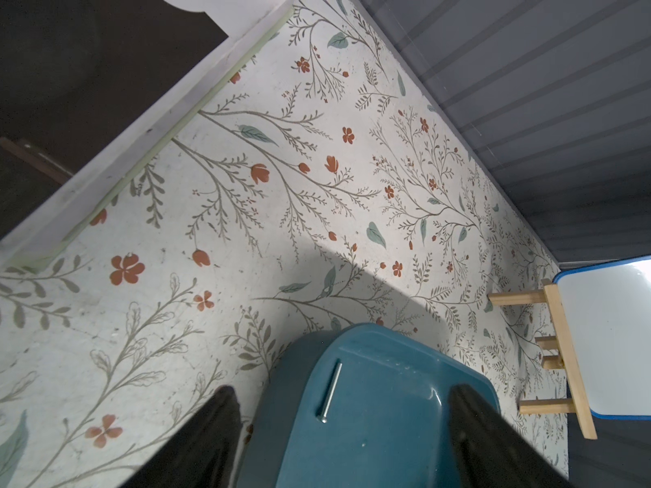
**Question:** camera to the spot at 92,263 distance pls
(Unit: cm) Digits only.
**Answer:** 15.3

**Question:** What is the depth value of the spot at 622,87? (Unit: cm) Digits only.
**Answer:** 31.7

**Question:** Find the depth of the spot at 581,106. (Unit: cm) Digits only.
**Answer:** 35.0

